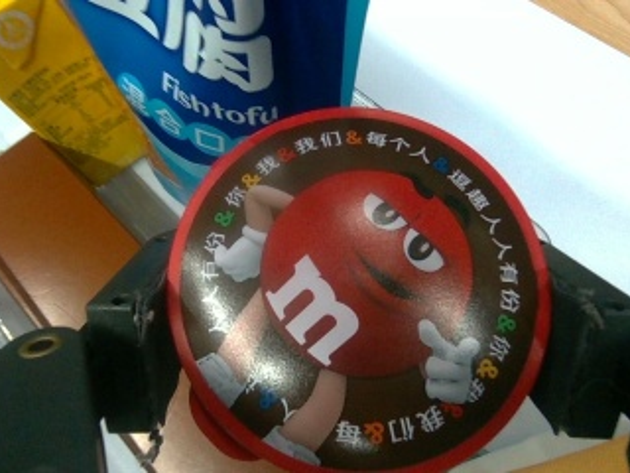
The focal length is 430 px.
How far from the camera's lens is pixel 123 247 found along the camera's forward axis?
6.52 inches

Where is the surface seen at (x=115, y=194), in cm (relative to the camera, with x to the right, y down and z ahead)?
(-11.4, -2.4, 23.9)

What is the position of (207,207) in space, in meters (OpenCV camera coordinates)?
(-0.020, -0.005, 0.079)

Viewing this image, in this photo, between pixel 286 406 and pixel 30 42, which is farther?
pixel 30 42

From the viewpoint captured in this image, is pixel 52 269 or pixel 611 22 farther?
pixel 611 22

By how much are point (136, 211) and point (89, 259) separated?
7.7cm

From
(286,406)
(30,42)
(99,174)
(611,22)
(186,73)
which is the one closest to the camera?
(286,406)

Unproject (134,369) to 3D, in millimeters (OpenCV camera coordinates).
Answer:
(-30, 22, 69)

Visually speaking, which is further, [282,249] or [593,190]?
[593,190]

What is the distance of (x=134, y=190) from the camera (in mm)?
241

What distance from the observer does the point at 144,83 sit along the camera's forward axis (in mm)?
126

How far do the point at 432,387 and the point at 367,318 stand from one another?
0.051 feet

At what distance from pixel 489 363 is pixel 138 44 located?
11.7cm

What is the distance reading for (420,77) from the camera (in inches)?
10.62

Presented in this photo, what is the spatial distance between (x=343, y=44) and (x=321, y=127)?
0.023 m

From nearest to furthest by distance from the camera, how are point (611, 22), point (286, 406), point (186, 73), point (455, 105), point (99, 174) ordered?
1. point (286, 406)
2. point (186, 73)
3. point (99, 174)
4. point (455, 105)
5. point (611, 22)

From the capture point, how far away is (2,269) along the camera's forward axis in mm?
163

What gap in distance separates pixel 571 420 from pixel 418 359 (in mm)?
28

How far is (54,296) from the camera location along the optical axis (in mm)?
158

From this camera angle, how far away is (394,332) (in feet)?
0.245

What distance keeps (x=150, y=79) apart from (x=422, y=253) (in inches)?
3.71

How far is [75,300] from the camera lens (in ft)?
0.516

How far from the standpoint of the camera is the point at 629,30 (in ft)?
0.998
